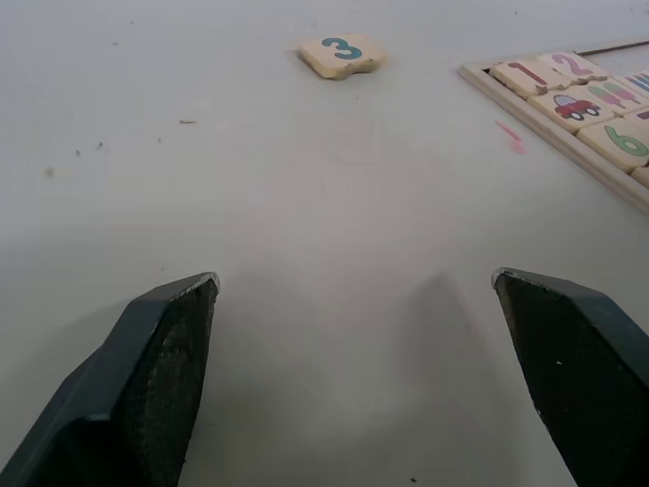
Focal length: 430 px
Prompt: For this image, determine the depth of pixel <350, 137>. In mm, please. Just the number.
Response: 158

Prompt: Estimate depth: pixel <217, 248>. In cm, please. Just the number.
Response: 11.5

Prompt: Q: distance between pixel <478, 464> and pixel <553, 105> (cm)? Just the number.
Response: 16.7

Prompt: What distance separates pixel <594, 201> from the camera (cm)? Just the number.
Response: 16.0

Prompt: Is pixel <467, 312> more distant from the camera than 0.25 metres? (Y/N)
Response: N

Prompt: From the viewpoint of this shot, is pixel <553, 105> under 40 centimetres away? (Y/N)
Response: Y

